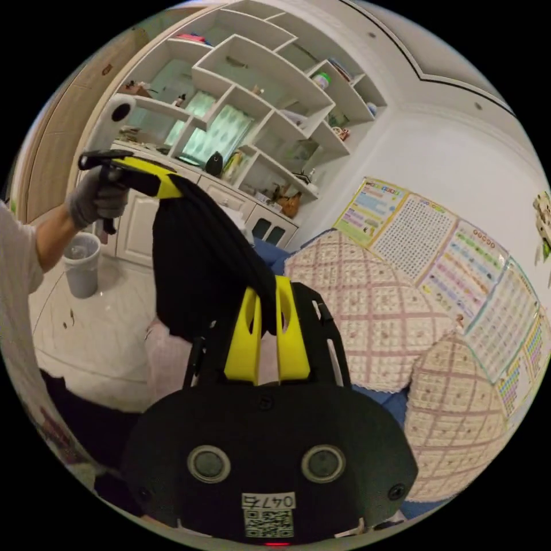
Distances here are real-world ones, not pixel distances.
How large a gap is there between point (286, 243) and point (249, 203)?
60.2cm

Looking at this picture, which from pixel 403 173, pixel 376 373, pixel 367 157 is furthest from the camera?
pixel 367 157

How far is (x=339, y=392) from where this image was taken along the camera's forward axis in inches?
1.85

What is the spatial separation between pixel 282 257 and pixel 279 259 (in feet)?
0.141

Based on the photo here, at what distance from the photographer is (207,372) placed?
59mm

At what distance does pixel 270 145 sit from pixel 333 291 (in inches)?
77.73

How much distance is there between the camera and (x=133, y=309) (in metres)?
1.006

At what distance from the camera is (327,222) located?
1.578 meters

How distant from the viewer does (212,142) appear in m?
1.272

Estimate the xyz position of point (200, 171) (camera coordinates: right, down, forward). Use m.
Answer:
(-0.595, -0.843, 1.018)

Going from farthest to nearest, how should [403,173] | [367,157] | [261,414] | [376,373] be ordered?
[367,157], [403,173], [376,373], [261,414]

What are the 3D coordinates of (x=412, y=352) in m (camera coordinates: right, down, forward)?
(0.625, 0.332, 0.534)

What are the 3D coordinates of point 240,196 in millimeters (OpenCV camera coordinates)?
(-307, -707, 1263)

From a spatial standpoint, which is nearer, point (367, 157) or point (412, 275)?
point (412, 275)

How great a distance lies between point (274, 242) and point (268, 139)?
4.519ft

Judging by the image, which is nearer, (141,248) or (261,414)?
(261,414)

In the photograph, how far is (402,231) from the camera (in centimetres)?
103.1

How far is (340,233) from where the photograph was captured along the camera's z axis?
1157 millimetres

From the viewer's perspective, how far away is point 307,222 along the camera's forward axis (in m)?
1.626

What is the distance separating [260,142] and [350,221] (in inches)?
57.73

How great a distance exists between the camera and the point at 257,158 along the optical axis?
128.3 centimetres

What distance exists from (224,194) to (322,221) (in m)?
0.995

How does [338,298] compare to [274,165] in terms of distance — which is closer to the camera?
[338,298]
